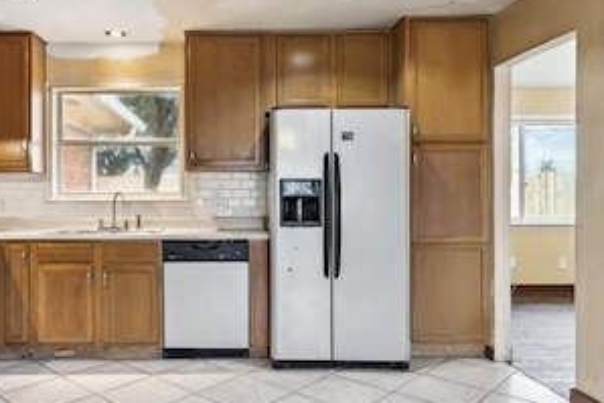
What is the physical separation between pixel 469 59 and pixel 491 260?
1.39 meters

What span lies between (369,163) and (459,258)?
0.96m

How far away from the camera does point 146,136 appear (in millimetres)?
4011

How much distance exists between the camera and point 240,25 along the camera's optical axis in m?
3.63

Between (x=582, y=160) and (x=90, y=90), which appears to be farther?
(x=90, y=90)

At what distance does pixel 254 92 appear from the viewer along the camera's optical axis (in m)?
3.77

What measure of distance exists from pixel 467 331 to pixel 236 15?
2711 millimetres

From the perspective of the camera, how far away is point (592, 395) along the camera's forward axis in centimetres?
285

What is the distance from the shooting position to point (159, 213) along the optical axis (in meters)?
3.95

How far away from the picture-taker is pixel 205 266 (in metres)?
3.43

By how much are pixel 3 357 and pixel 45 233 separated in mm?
925

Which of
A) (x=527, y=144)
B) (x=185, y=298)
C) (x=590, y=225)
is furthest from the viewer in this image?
(x=527, y=144)

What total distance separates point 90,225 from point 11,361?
115 centimetres

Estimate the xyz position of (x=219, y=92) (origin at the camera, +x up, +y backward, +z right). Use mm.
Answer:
(833, -3728, -653)

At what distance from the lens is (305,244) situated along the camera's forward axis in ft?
11.1

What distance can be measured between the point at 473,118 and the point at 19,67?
3.33 m

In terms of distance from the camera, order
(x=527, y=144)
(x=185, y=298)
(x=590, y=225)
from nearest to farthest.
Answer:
(x=590, y=225) < (x=185, y=298) < (x=527, y=144)

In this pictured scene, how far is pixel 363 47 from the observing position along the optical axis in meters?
3.92

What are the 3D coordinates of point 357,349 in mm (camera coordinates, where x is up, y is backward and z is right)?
(-964, -3424, 321)

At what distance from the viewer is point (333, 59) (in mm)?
3885

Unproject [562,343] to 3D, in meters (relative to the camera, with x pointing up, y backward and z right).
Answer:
(-1.08, -4.29, 1.92)

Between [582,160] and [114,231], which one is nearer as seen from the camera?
[582,160]
